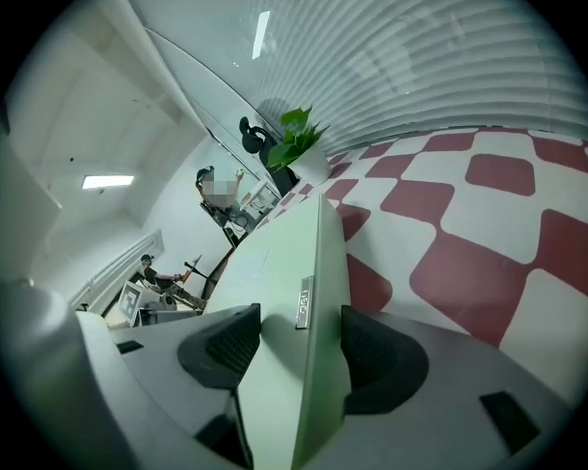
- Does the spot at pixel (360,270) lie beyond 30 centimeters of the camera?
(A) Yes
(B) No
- B
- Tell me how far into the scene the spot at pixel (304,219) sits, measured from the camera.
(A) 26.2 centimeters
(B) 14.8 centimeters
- B
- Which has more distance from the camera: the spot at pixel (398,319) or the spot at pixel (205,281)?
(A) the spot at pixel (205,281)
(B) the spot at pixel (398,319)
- A
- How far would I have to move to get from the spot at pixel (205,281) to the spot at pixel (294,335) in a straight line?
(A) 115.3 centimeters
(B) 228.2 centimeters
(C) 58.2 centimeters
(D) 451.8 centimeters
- D
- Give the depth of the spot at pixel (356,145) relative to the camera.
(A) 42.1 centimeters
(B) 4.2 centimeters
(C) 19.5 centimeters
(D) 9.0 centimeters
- A
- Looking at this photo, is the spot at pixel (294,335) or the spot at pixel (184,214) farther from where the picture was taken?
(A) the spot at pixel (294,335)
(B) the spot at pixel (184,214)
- B
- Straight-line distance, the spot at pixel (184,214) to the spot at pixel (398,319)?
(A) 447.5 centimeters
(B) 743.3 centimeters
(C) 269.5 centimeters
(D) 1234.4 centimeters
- A
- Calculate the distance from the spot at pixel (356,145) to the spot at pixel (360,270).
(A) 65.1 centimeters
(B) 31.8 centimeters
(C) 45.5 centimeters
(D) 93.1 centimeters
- C
